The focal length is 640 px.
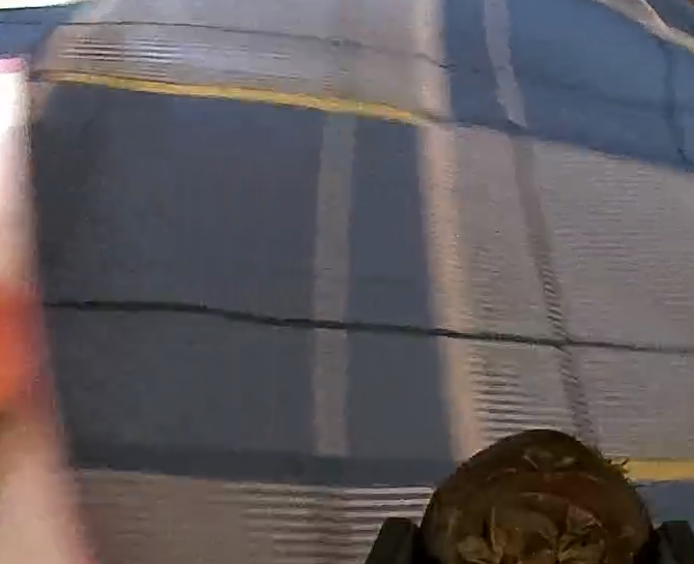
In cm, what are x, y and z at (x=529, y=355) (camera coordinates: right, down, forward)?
(5.9, 2.4, 19.7)

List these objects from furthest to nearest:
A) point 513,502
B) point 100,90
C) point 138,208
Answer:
point 100,90 > point 138,208 > point 513,502

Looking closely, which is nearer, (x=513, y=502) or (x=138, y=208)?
(x=513, y=502)

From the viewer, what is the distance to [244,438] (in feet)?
0.549

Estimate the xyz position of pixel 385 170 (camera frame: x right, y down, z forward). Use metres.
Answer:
(0.014, -0.043, 0.242)

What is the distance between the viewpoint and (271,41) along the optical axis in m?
0.286

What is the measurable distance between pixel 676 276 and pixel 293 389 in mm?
160

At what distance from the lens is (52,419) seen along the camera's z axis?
0.533 ft

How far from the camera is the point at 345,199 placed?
0.230m

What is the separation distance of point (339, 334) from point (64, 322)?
0.087 metres

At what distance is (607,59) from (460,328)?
8.03 inches

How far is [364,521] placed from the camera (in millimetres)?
156

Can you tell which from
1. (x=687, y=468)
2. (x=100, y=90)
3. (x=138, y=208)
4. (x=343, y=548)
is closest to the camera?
(x=343, y=548)

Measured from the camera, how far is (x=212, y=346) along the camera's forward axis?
18.5 cm

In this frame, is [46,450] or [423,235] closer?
[46,450]

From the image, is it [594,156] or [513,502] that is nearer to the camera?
[513,502]

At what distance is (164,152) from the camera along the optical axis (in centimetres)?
23.2

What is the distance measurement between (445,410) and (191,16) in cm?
23.3

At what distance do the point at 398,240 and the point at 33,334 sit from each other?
12.6 cm

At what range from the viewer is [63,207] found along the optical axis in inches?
8.24

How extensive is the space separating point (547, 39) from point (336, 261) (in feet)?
0.649

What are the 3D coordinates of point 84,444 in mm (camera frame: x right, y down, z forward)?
(-74, 40, 159)

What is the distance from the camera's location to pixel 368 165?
243 mm
